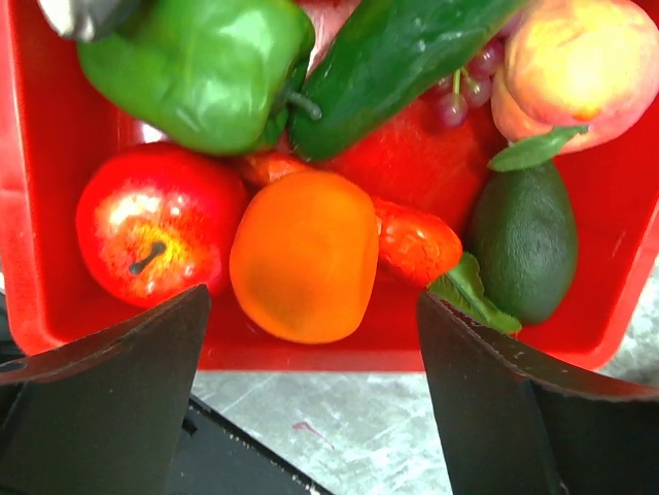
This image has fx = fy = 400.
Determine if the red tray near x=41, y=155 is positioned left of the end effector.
yes

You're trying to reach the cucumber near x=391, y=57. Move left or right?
right

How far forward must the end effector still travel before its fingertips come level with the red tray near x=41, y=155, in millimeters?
approximately 39 mm

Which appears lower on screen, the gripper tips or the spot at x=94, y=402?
the spot at x=94, y=402

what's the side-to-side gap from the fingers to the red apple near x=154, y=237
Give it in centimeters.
left: 6.5 cm

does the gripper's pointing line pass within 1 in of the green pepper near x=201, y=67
no

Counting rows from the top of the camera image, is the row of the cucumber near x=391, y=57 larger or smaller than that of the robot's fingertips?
smaller

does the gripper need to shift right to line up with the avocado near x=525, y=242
yes

